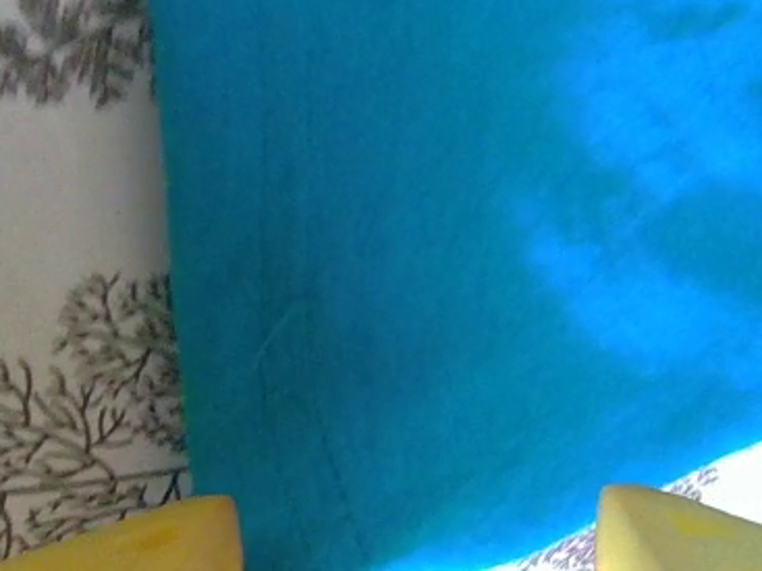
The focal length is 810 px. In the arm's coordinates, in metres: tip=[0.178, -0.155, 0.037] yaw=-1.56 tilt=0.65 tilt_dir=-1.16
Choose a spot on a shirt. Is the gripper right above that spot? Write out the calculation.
Shirt: pixel (563, 109)
Spot straight below the gripper: (319, 453)
Error right in the image ≈ 0.043 m
Error up in the image ≈ 0.046 m
Image right, in the arm's axes = (cos(yaw), sin(yaw)) = (cos(-1.56), sin(-1.56)) = (0.011, -1.000)
Image up, in the arm's axes = (-sin(yaw), cos(yaw)) = (1.000, 0.011)
Move = error right × image right + error up × image up = 0.043 × (0.011, -1.000) + 0.046 × (1.000, 0.011) = (0.046, -0.042) m
Target = tip + move = (0.178, -0.155) + (0.046, -0.042) = (0.224, -0.197) m
Distance to move = √(0.046² + (-0.042)²) = 0.062 m
Lined up (within 0.02 m)? 0.062 ≥ 0.02, so no
